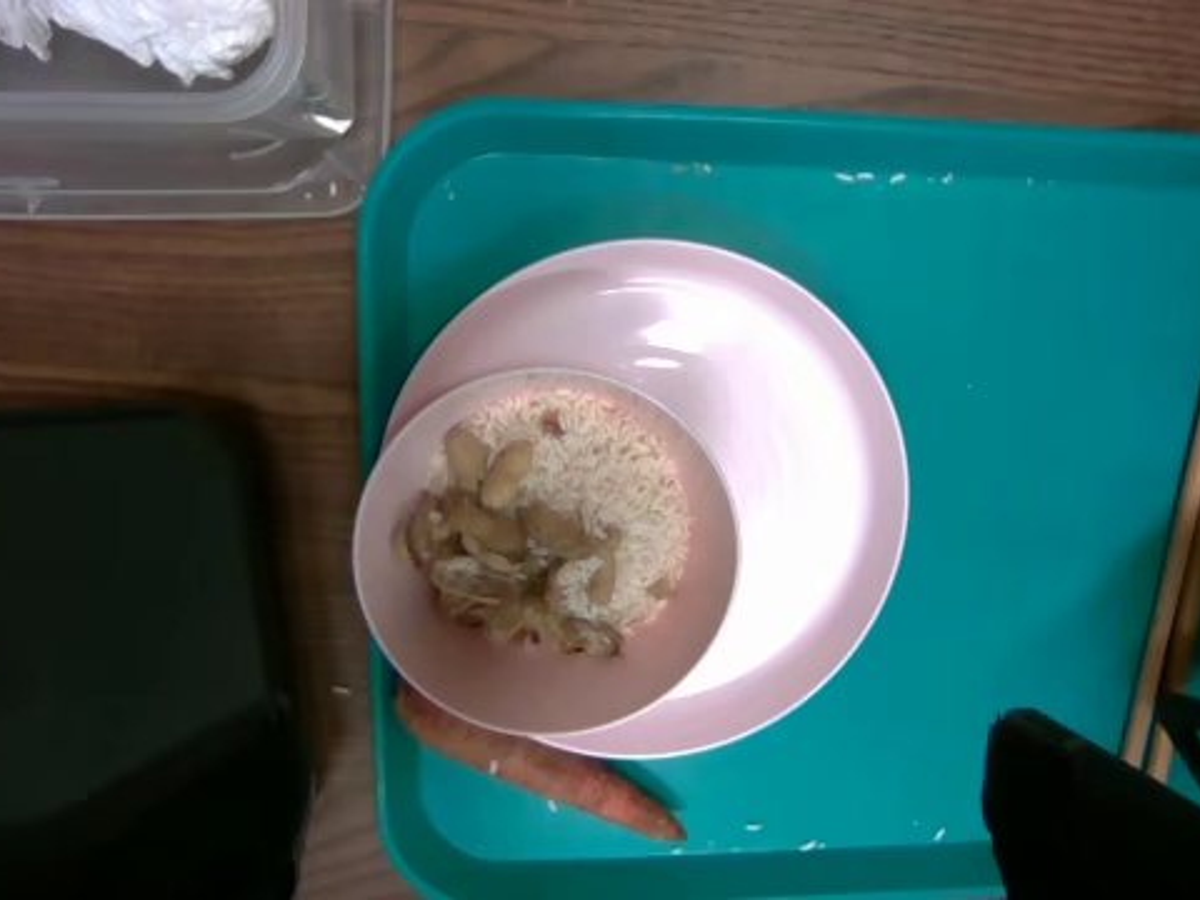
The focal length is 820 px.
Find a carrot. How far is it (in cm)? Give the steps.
Pixel: (561, 776)
Endpoints: (395, 708), (682, 825)
Apparent size = sqrt((682 - 395)**2 + (825 - 708)**2) = 310 px
Real size ~ 12.0 cm
Distance = focal length * real size / apparent size = 820 * 12.0 / 310 = 31.7 cm
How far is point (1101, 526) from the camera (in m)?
0.324
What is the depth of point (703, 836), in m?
0.331
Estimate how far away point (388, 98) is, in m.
0.270
